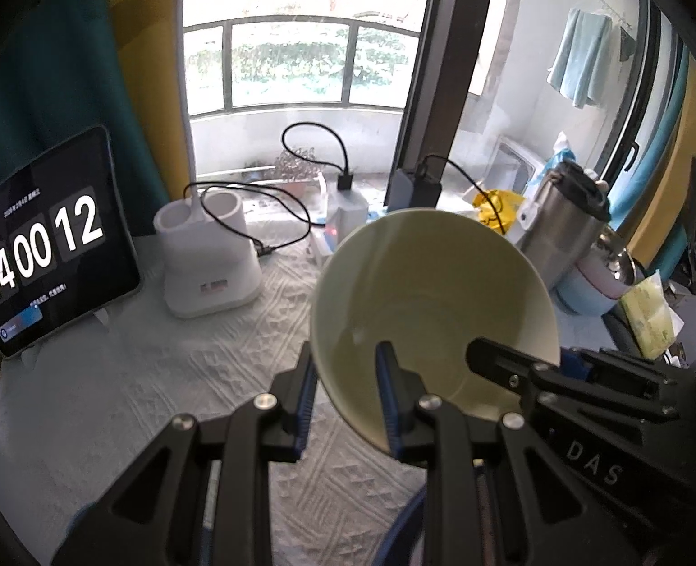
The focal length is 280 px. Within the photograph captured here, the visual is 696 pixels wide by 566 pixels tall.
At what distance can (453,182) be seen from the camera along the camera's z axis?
0.50 metres

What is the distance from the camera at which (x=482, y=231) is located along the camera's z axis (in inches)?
5.31

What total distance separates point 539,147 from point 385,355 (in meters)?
2.58

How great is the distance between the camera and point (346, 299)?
137 mm

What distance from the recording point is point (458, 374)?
0.499ft

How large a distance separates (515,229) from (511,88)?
2202 mm

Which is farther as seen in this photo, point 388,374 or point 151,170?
point 151,170

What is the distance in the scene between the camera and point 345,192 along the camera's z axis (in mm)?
246

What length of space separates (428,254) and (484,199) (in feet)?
0.77

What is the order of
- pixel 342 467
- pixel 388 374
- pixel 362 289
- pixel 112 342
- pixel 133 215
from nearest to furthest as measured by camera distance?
1. pixel 388 374
2. pixel 362 289
3. pixel 342 467
4. pixel 112 342
5. pixel 133 215

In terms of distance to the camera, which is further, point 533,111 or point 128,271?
point 533,111

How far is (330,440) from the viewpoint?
179 millimetres

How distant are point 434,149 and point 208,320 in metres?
0.40

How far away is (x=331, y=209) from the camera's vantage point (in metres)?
0.25

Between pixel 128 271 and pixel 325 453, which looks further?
pixel 128 271

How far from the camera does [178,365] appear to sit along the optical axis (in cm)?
19.5

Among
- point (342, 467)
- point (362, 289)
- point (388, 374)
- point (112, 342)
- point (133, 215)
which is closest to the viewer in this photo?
point (388, 374)

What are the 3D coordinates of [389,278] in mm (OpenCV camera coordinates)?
(23, -2, 154)

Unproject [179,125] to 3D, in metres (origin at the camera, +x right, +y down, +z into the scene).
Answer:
(-0.162, -0.151, 0.198)

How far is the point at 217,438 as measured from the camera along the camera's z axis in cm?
6.6

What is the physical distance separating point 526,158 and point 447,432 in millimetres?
2191

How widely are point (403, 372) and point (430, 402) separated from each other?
2.1 cm

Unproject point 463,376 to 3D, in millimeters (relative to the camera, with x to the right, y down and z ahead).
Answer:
(70, 57, 151)
